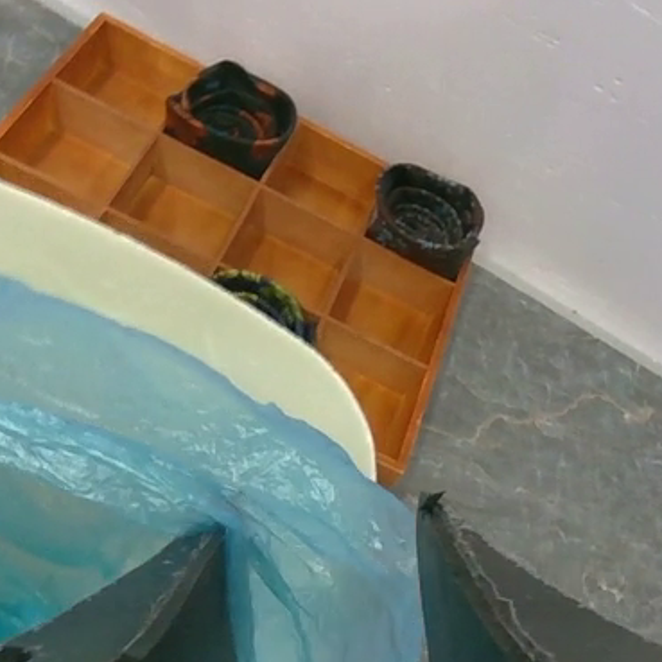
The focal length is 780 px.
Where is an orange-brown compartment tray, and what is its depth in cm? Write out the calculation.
Pixel: (76, 148)
Edge pixels: (52, 67), (440, 366)
Span in pixels = sqrt((440 - 52)^2 + (366 - 67)^2) = 490 px
True span ≈ 35.6 cm
Distance from the camera = focal length * true span / span in pixels = 780 * 35.6 / 490 = 56.7 cm
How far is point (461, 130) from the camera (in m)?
0.621
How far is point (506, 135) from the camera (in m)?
0.610
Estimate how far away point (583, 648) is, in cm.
7.6
